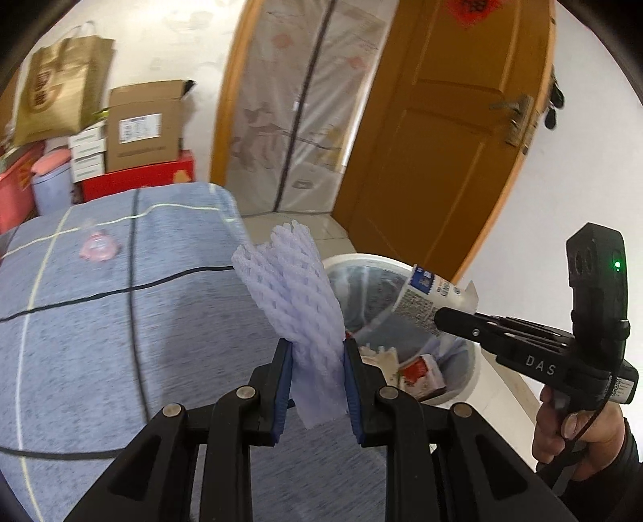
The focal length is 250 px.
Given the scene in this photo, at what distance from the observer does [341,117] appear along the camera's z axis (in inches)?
47.01

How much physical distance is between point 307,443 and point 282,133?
133.1 centimetres

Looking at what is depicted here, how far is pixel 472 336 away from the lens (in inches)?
5.95

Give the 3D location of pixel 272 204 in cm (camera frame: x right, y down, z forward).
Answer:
(-28.0, -46.1, 143.3)

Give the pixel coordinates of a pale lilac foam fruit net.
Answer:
(293,289)

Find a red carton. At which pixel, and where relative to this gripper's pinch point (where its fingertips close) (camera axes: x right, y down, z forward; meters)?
(420, 372), offset (0.128, 0.080, 0.146)

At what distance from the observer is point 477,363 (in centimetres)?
24.0

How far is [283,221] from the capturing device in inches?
56.91

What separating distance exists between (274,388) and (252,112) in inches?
50.06

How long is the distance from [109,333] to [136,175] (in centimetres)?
65.1

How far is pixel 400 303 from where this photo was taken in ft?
0.663

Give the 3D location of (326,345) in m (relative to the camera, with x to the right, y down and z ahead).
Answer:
(0.003, 0.029, 0.108)

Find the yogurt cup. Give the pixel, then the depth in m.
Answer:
(426,299), 0.186 m

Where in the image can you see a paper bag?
(60,88)

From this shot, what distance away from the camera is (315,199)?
1534 mm

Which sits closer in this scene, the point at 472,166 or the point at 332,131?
the point at 472,166

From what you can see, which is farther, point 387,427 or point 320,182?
point 320,182

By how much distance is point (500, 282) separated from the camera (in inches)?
35.57

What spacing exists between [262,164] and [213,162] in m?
0.438

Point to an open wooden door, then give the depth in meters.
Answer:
(438, 133), 0.725 meters

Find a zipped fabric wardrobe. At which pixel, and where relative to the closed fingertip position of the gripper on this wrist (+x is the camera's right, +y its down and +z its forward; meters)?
(297,105), offset (-0.107, -0.942, 0.908)

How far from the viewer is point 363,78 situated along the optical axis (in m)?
1.048

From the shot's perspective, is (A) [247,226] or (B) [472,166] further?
(A) [247,226]
